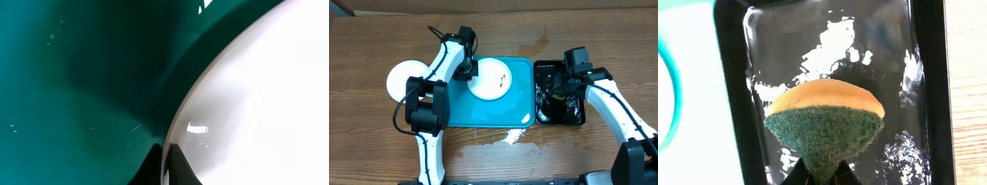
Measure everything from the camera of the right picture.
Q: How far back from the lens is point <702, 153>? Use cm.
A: Around 20.4 cm.
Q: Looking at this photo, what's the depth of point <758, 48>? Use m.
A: Depth: 0.178 m.
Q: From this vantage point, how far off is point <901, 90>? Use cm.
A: 16.7 cm or so.
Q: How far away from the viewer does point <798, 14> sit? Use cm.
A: The camera is 17.0 cm from point <798, 14>.
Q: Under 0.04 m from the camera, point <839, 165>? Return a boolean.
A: False
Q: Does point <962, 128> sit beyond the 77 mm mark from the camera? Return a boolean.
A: True
